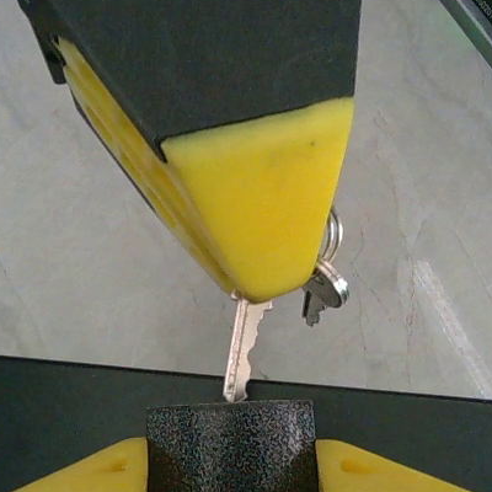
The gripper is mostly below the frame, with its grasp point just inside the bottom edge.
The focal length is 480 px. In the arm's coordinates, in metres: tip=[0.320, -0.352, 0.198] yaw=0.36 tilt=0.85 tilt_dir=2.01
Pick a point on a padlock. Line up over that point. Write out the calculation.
Padlock: pixel (231, 471)
Where the gripper would land: (236, 470)
Offset right in the picture ~ 0.001 m
Offset up in the picture ~ 0.000 m
Picture right, in the arm's axes = (cos(yaw), sin(yaw)) = (cos(0.36), sin(0.36)) = (0.936, 0.352)
Picture up, in the arm's axes = (-sin(yaw), cos(yaw)) = (-0.352, 0.936)
Move = offset right * picture right + offset up * picture up = 0.001 * (0.936, 0.352) + 0.000 * (-0.352, 0.936) = (0.001, 0.000) m
Goal = tip + move = (0.320, -0.352) + (0.001, 0.000) = (0.321, -0.352) m
Length of the move = sqrt(0.001**2 + 0.000**2) = 0.001 m
Lined up already (within 0.02 m)? 0.001 < 0.02, so yes
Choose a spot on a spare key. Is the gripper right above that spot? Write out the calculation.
Spare key: pixel (325, 290)
Where the gripper would land: (236, 470)
Offset right in the picture ~ 0.021 m
Offset up in the picture ~ 0.038 m
Picture right, in the arm's axes = (cos(yaw), sin(yaw)) = (cos(0.36), sin(0.36)) = (0.936, 0.352)
Picture up, in the arm's axes = (-sin(yaw), cos(yaw)) = (-0.352, 0.936)
Move = offset right * picture right + offset up * picture up = 0.021 * (0.936, 0.352) + 0.038 * (-0.352, 0.936) = (0.006, 0.043) m
Goal = tip + move = (0.320, -0.352) + (0.006, 0.043) = (0.326, -0.309) m
Length of the move = sqrt(0.006**2 + 0.043**2) = 0.043 m
Lined up (within 0.02 m)? 0.043 >= 0.02, so no
